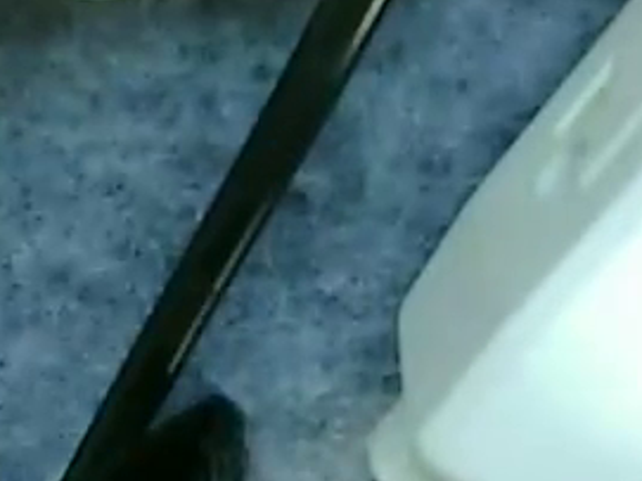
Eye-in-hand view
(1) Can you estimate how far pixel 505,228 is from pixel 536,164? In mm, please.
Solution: roughly 6 millimetres
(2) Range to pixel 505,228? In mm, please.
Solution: I'd estimate 87 millimetres.
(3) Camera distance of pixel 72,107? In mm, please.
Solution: The camera is 98 millimetres from pixel 72,107.
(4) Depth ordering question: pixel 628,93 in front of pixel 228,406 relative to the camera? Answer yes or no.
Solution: yes
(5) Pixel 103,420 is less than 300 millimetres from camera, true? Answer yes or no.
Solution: yes
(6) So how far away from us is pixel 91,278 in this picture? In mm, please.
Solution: Approximately 105 millimetres.
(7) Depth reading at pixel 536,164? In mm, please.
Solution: Estimated at 90 millimetres.
